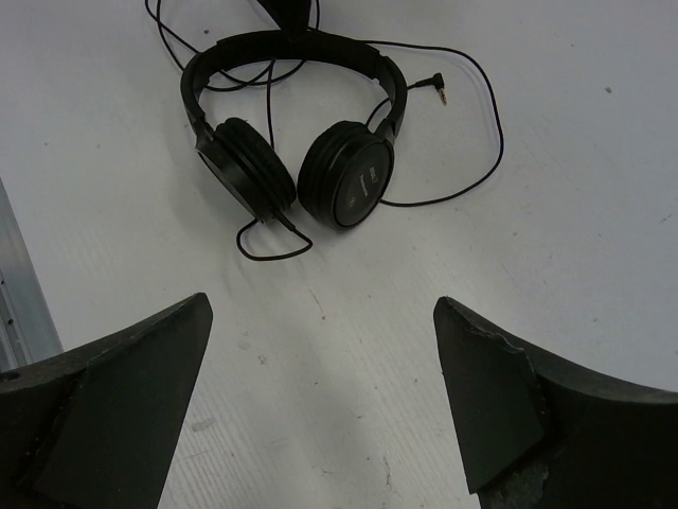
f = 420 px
distance, fingertips to the thin curved headband near (234, 52) ... 26.9cm
L/R offset from the jaws to the headphones near (346, 169) ... right: 1.0cm
the headphones near (346, 169) ahead of fingertips along the tool axis ... 11.8cm
